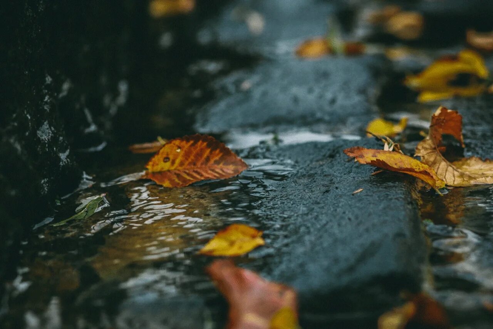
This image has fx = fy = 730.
In reality, the wet stone at column 341, row 233 is 5 inches wide.
Of the autumn leaf at column 193, row 162 and the wet stone at column 341, row 233, the shallower in depth is the wet stone.
The distance of the autumn leaf at column 193, row 162 from the wet stone at column 341, row 233 is about 6 inches.
